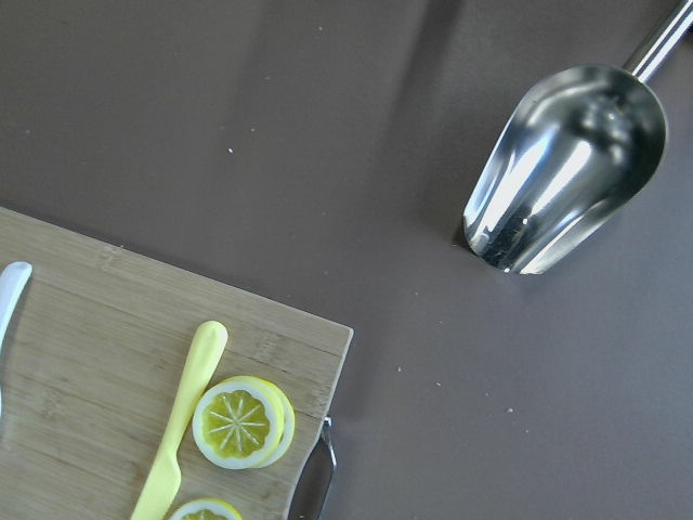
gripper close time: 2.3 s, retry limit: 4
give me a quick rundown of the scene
A shiny metal scoop lies on a dark brown surface at the upper right. At the lower left is a wooden board holding lemon slices, a yellow utensil that looks like a knife, and part of a white utensil.

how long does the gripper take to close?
The gripper takes 2.3 s to close.

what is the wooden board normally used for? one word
Cutting

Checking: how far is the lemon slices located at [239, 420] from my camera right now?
roughly 333 millimetres

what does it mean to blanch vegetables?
Boil briefly, then chill in ice water

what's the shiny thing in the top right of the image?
It's a metal scoop with a handle.

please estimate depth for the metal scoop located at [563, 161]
roughly 342 millimetres

